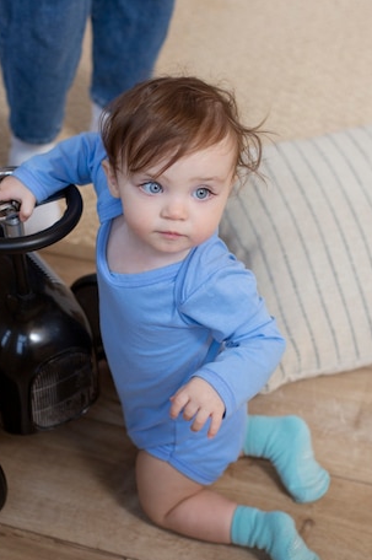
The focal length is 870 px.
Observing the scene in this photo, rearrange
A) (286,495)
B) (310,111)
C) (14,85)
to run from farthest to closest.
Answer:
(310,111) → (14,85) → (286,495)

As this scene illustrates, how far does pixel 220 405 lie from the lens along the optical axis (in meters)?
0.71

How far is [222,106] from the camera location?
2.32ft

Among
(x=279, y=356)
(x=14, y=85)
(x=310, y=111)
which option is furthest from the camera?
(x=310, y=111)

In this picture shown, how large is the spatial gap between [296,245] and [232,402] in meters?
0.42

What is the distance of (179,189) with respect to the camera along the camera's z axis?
2.31 ft

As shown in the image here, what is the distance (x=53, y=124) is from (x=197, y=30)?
59 cm

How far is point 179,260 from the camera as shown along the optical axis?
0.76 meters

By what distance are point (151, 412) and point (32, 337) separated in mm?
143

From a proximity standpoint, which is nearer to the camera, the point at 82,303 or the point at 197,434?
the point at 197,434

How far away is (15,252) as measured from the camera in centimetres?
74

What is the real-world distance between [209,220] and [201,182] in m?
0.03

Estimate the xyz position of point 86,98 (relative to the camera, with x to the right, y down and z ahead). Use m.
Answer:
(-0.18, -0.33, 1.58)

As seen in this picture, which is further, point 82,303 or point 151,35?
point 151,35

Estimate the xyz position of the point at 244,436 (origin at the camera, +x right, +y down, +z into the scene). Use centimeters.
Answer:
(7, 18, 101)

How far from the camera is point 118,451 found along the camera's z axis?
1.03 meters

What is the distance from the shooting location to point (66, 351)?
0.88 meters

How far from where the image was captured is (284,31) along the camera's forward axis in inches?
70.1

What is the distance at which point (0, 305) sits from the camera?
88 centimetres

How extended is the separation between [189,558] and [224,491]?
3.7 inches

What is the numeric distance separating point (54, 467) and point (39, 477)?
0.02 meters

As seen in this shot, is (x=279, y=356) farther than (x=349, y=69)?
No

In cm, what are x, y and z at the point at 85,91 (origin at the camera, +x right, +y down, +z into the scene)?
(-18, -34, 159)
